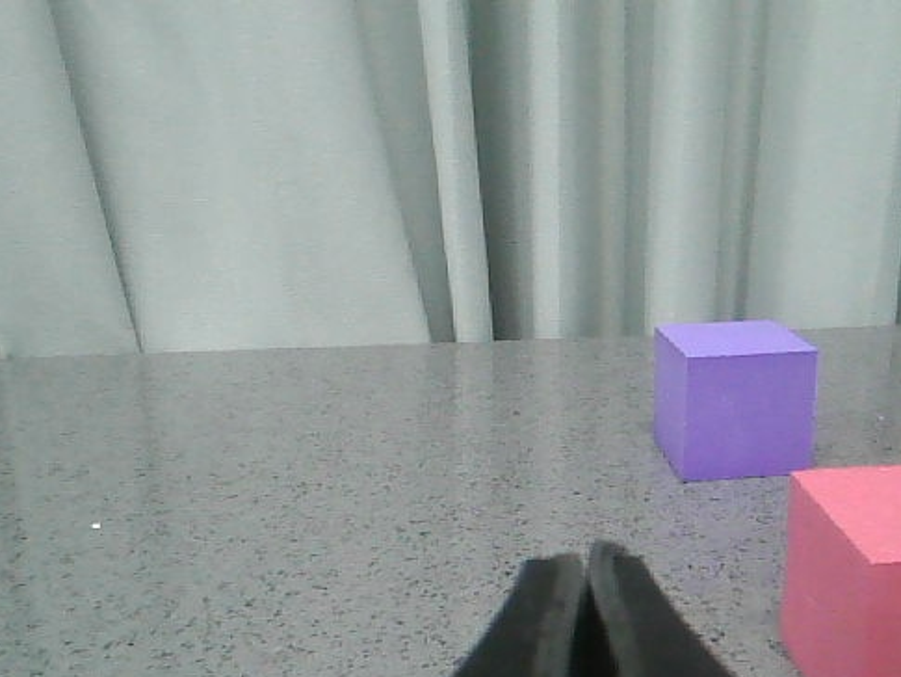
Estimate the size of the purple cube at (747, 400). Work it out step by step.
Real size: about 7.8 cm
Edges: (654, 400), (814, 400)
Apparent size = 814 - 654 = 160 px
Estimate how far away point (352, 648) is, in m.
0.293
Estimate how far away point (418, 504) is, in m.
0.394
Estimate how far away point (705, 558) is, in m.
0.345
